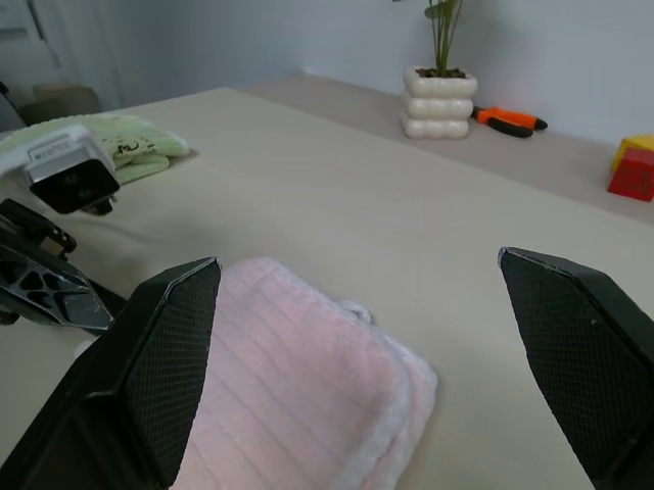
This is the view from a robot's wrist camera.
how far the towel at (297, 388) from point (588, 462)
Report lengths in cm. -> 16.6 cm
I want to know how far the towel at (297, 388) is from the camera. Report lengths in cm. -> 21.8 cm
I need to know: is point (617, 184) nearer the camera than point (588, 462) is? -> No
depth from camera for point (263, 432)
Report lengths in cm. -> 19.8 cm
